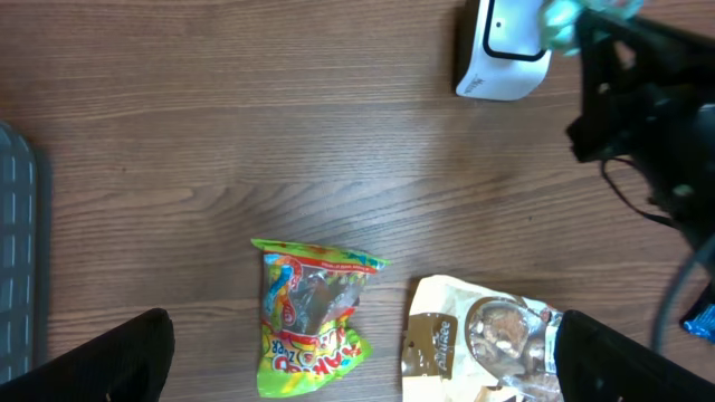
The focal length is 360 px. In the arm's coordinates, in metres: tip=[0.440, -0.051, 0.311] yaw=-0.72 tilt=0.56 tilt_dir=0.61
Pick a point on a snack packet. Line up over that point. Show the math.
Snack packet: pixel (316, 275)
Spot straight below the gripper: (317, 256)
Gap right in the picture ≈ -0.001 m
Gap up in the picture ≈ -0.019 m
Picture right, in the arm's axes = (cos(yaw), sin(yaw)) = (cos(-0.72), sin(-0.72)) = (0.752, -0.659)
Picture up, in the arm's axes = (-sin(yaw), cos(yaw)) = (0.659, 0.752)
Move = gap right · picture right + gap up · picture up = -0.001 · (0.752, -0.659) + (-0.019) · (0.659, 0.752) = (-0.013, -0.014) m
New position = tip + move = (0.440, -0.051) + (-0.013, -0.014) = (0.427, -0.065) m
Length of the move = √((-0.013)² + (-0.014)²) = 0.019 m
Lined up before the move (within 0.02 m)? 0.019 < 0.02, so yes
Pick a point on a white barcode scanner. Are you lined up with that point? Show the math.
White barcode scanner: pixel (503, 57)
Spot straight below the gripper: (317, 256)
Gap right in the picture ≈ 0.190 m
Gap up in the picture ≈ 0.211 m
Picture right, in the arm's axes = (cos(yaw), sin(yaw)) = (cos(-0.72), sin(-0.72)) = (0.752, -0.659)
Picture up, in the arm's axes = (-sin(yaw), cos(yaw)) = (0.659, 0.752)
Move = gap right · picture right + gap up · picture up = 0.190 · (0.752, -0.659) + 0.211 · (0.659, 0.752) = (0.282, 0.033) m
New position = tip + move = (0.440, -0.051) + (0.282, 0.033) = (0.722, -0.018) m
Length of the move = √(0.282² + 0.033²) = 0.284 m
Lined up (within 0.02 m)? 0.284 ≥ 0.02, so no
